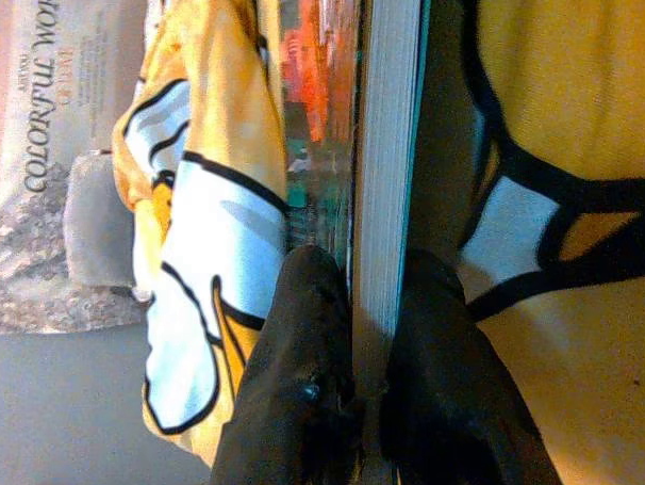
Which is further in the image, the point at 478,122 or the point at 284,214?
the point at 284,214

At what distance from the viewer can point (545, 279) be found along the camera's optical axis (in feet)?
0.305

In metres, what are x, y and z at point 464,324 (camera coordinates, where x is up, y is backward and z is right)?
(-0.012, -0.066, 0.021)

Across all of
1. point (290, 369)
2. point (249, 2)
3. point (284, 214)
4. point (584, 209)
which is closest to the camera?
point (290, 369)

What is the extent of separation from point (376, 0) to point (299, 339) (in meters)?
0.052

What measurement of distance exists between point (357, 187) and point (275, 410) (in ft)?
0.113

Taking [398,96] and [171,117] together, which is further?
[171,117]

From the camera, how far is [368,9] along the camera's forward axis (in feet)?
0.211

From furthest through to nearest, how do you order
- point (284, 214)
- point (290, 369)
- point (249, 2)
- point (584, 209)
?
1. point (249, 2)
2. point (284, 214)
3. point (584, 209)
4. point (290, 369)

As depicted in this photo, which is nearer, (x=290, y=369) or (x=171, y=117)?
(x=290, y=369)

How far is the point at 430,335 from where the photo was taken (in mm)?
64

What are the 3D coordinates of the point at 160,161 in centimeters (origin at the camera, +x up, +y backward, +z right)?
(5.9, -31.4, -11.8)

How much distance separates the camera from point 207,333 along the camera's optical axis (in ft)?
0.732

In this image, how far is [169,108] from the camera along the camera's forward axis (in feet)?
1.080

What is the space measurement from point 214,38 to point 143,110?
0.361 feet

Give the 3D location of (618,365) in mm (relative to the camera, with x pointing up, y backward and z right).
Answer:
(-25, -87, 60)

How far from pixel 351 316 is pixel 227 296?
14.9 cm

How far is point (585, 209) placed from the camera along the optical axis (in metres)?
0.088

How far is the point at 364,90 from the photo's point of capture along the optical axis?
0.065 metres

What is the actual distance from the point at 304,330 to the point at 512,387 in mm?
31

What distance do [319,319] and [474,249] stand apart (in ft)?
0.175

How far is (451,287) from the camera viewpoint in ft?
0.236

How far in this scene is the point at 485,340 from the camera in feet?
0.215
